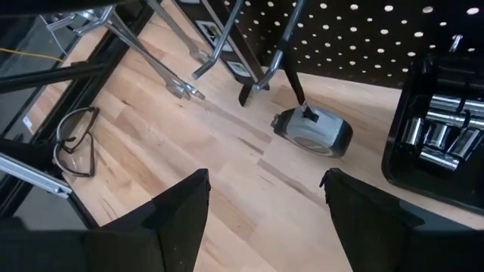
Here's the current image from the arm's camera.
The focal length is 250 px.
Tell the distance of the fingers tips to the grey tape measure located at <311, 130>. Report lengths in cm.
11.8 centimeters
